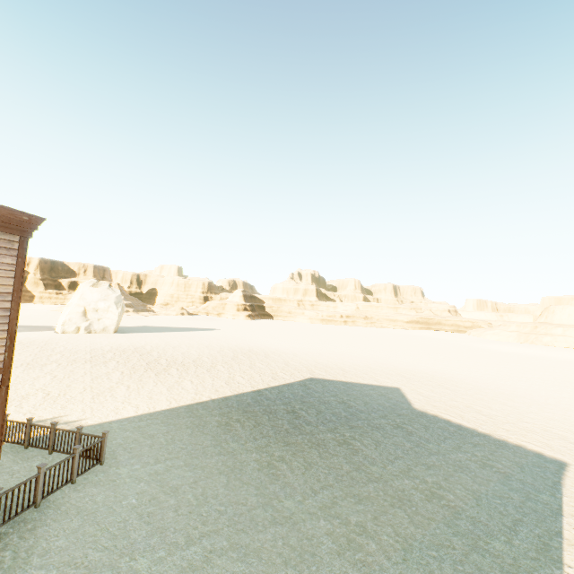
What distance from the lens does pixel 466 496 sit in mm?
8914

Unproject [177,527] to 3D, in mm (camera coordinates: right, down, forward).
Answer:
(-2636, 5778, 6887)

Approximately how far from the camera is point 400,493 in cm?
880

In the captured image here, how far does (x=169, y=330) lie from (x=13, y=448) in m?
38.8

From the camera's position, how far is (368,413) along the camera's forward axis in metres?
15.6

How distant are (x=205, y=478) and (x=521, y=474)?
1115 centimetres

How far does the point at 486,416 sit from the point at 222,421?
581 inches

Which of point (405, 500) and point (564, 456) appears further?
point (564, 456)

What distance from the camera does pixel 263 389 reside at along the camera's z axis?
60.5 ft

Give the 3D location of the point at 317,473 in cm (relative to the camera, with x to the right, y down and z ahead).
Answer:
(103, 622, 959)

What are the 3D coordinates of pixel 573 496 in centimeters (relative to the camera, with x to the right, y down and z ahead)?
(930, 680, 931)

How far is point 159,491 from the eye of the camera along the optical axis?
8.10 m

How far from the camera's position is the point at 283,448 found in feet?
36.2

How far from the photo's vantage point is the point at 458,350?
48.9m

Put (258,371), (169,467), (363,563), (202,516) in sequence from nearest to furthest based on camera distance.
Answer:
(363,563) → (202,516) → (169,467) → (258,371)

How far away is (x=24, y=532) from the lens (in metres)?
6.45

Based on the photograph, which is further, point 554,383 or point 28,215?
point 554,383

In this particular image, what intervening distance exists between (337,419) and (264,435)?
423 centimetres

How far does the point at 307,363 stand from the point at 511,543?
21087 mm

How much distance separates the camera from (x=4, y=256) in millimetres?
6074

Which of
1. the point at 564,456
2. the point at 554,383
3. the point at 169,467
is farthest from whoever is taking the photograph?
the point at 554,383

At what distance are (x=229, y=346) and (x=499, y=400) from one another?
2643 cm
